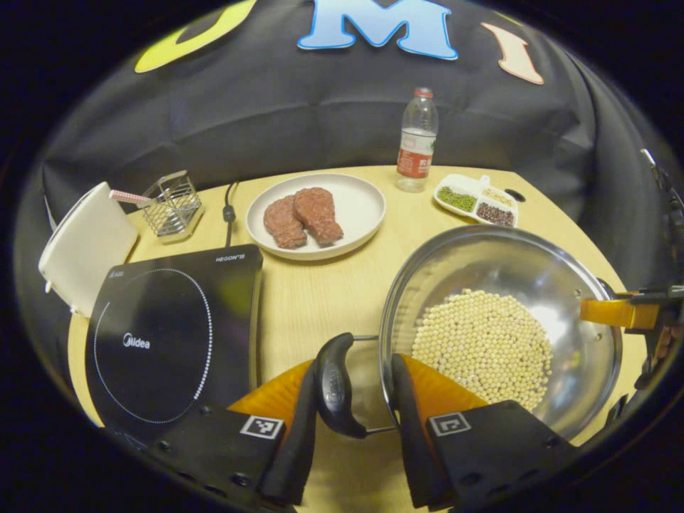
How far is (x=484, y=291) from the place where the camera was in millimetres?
221

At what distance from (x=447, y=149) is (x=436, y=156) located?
0.121 feet

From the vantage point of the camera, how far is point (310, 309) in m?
0.236

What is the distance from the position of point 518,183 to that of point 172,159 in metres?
0.857

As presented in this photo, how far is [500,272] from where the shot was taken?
21.4 cm

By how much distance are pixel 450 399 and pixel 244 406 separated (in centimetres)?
9.9

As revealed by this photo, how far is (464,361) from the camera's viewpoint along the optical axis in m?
0.170

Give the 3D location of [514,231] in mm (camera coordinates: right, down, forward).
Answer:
(183, -31, 191)

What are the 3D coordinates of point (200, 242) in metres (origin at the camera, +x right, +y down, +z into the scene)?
(-0.234, -0.027, 0.323)

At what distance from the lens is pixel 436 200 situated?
1.154ft

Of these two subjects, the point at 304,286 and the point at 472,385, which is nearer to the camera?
the point at 472,385

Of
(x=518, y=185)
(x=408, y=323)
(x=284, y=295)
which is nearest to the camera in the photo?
(x=408, y=323)

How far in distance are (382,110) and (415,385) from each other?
1.641 feet

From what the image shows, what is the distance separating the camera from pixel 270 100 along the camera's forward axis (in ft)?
1.066

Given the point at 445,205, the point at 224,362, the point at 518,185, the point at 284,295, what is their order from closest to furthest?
1. the point at 224,362
2. the point at 284,295
3. the point at 445,205
4. the point at 518,185

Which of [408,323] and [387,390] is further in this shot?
[408,323]

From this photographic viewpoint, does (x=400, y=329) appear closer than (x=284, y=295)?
Yes

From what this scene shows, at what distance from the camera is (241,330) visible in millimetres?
164

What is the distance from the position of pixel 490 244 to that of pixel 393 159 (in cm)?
36.2

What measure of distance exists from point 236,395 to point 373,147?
523 millimetres

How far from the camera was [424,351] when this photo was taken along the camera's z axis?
0.181m

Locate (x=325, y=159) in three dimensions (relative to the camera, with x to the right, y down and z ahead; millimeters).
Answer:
(-37, -241, 458)

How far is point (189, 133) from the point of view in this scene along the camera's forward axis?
1.093 ft
